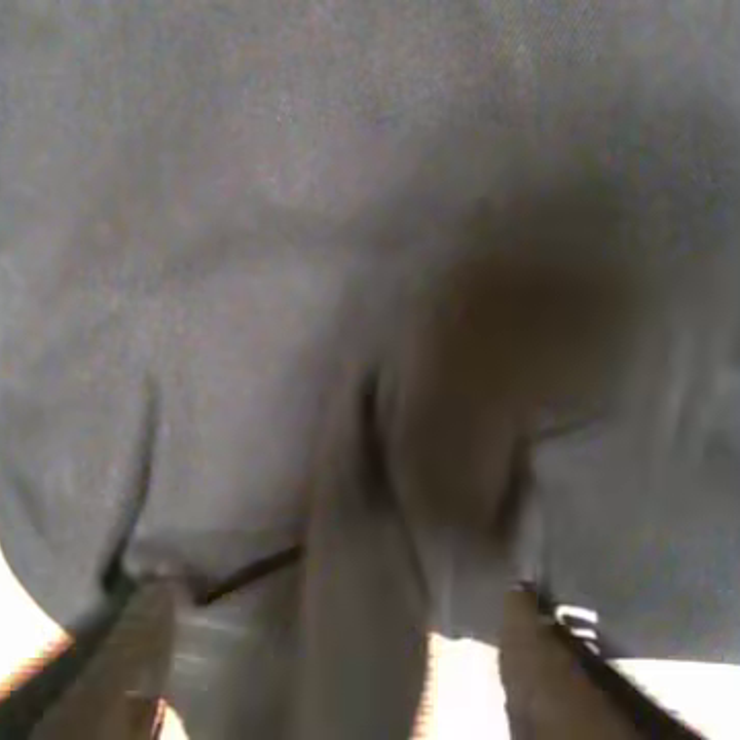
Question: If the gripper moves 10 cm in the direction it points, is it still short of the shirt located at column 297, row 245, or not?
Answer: No

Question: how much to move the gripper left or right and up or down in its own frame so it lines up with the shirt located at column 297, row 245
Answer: 1.0 cm left and 2.9 cm up

